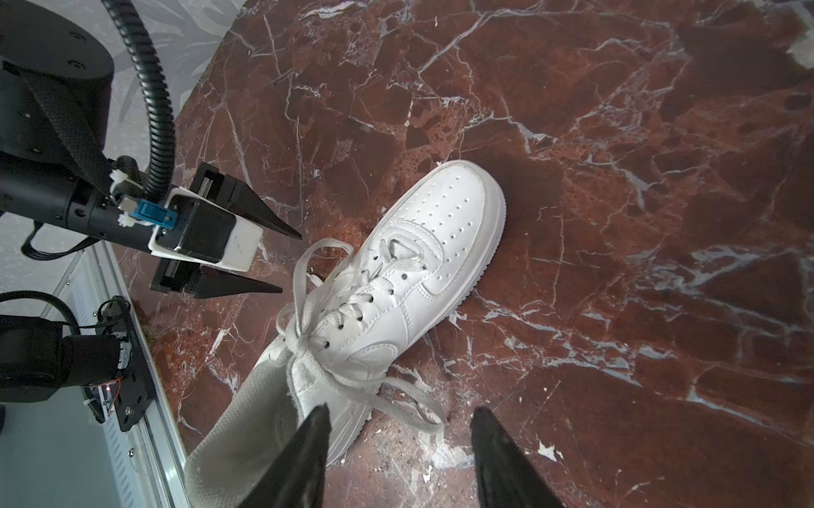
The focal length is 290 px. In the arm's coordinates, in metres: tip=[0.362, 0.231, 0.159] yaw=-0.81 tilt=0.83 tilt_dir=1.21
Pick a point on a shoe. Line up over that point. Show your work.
Shoe: pixel (391, 290)
Where the gripper would land: (475, 371)
Gap right in the image ~ -0.037 m
Gap up in the image ~ 0.052 m
Image right, in the arm's axes = (cos(yaw), sin(yaw)) = (cos(-0.81), sin(-0.81)) = (0.689, -0.724)
Image up, in the arm's axes = (-sin(yaw), cos(yaw)) = (0.724, 0.689)
Move = gap right * image right + gap up * image up = -0.037 * (0.689, -0.724) + 0.052 * (0.724, 0.689) = (0.012, 0.063) m
Goal = tip + move = (0.362, 0.231) + (0.012, 0.063) = (0.374, 0.294) m
Distance to move = sqrt(0.012**2 + 0.063**2) = 0.064 m
Lined up to begin with (within 0.02 m)? 0.064 >= 0.02, so no
